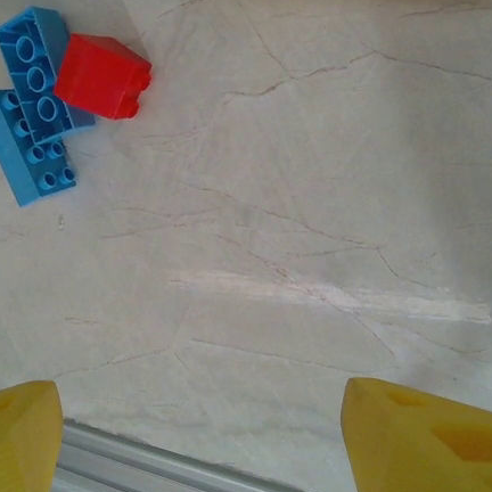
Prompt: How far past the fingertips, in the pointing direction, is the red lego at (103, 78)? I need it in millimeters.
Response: about 159 millimeters

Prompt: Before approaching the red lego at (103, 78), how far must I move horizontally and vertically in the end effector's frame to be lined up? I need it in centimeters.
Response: left 4.6 centimeters and up 4.5 centimeters

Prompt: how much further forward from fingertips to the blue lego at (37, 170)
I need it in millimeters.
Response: about 174 millimeters

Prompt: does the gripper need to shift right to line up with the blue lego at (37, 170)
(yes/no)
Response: no

